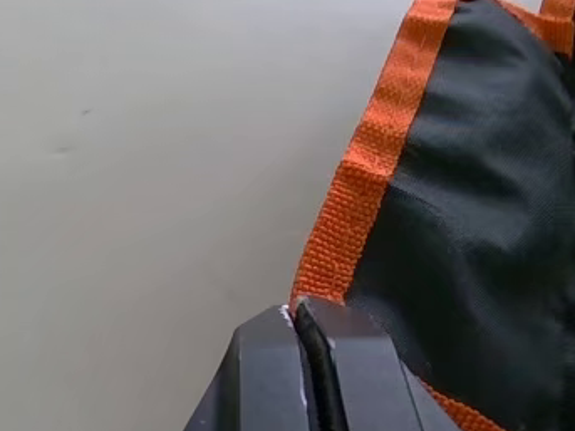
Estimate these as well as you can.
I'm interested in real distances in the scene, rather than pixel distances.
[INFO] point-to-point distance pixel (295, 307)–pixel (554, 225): 0.066 metres
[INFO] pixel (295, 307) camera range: 0.098 metres
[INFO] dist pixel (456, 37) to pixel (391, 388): 0.113 metres
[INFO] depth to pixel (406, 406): 0.067 metres
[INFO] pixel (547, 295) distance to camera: 0.126 metres
